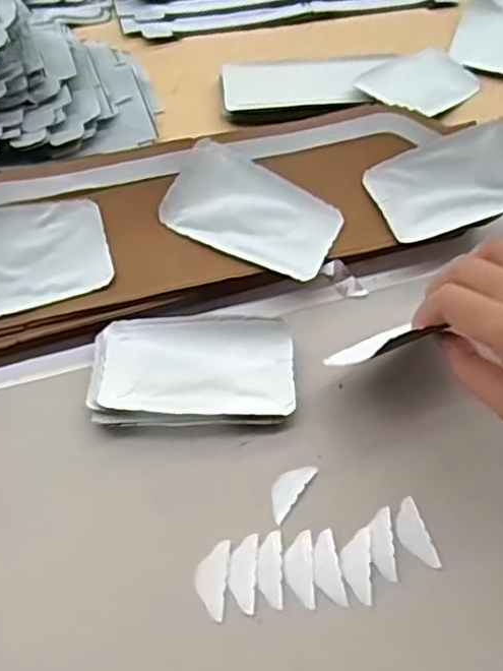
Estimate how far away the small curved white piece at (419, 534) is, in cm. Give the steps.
Endpoints: (406, 497), (438, 569)
True size ≈ 4.4 cm
Size in the image = √((438 - 406)² + (569 - 497)²) = 79 px
Focal length ≈ 660 px
Distance from the camera = focal length × true size / size in the image = 660 × 4.4 / 79 = 36.8 cm
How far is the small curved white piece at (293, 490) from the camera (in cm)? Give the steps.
Endpoints: (316, 467), (275, 524)
True size ≈ 4.1 cm
Size in the image = √((316 - 275)² + (524 - 467)²) = 70 px
Distance from the camera = focal length × true size / size in the image = 660 × 4.1 / 70 = 38.7 cm
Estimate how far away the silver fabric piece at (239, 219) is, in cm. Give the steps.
Endpoints: (176, 176), (326, 256)
True size ≈ 12.1 cm
Size in the image = √((326 - 176)² + (256 - 176)²) = 170 px
Distance from the camera = focal length × true size / size in the image = 660 × 12.1 / 170 = 47.0 cm
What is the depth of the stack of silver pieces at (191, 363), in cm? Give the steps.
Endpoints: (89, 378), (295, 374)
True size ≈ 13.2 cm
Size in the image = √((295 - 89)² + (378 - 374)²) = 206 px
Distance from the camera = focal length × true size / size in the image = 660 × 13.2 / 206 = 42.3 cm
